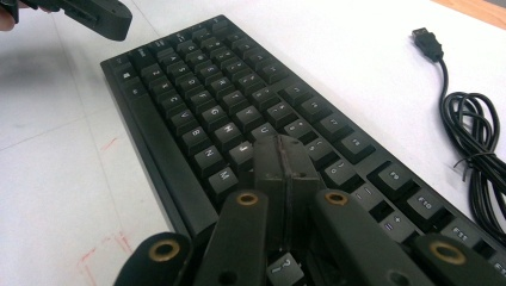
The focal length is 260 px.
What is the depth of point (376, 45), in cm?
25.2
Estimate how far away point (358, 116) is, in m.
0.199
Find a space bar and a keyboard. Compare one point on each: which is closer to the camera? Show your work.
Space bar: at (196, 209), depth ≈ 13.9 cm
Keyboard: at (209, 95), depth ≈ 18.8 cm
Compare the depths: 13.9 < 18.8
Answer: space bar
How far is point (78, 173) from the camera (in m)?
0.176
